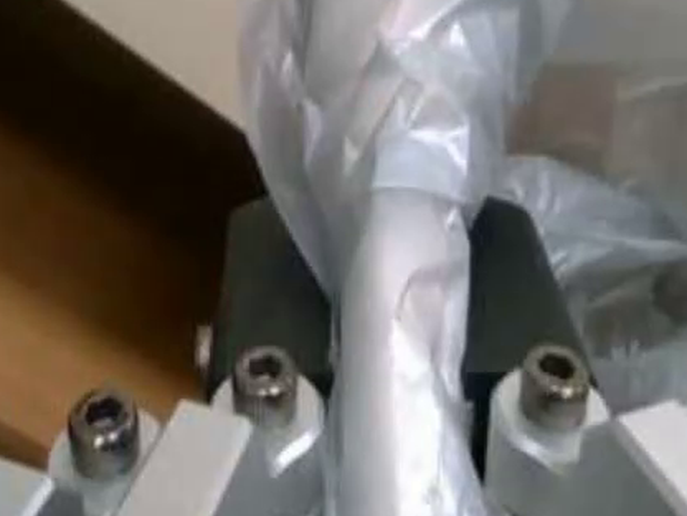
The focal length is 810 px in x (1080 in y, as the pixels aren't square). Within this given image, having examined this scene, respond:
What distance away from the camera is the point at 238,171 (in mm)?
722

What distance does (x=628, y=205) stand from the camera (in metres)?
0.16

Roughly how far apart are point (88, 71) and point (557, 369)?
638mm

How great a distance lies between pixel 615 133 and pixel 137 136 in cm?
57.6

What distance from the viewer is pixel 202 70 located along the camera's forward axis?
35.3 centimetres

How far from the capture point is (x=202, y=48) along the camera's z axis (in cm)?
34.9

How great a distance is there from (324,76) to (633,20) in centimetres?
5.4

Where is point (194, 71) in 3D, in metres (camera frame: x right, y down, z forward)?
(-0.067, -0.063, 0.354)

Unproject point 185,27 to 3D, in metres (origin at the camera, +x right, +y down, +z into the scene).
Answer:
(-0.069, -0.076, 0.343)

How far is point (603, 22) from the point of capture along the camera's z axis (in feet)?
0.43

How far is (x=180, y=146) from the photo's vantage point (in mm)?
707

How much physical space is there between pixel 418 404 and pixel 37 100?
1.944ft

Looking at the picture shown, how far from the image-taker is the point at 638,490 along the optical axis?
8.4 cm

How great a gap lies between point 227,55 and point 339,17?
248mm

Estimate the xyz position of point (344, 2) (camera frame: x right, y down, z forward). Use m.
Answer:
(0.000, -0.027, 0.110)

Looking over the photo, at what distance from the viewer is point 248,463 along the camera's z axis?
8.7 cm

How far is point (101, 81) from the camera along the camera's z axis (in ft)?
2.23

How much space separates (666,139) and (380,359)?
0.08 m
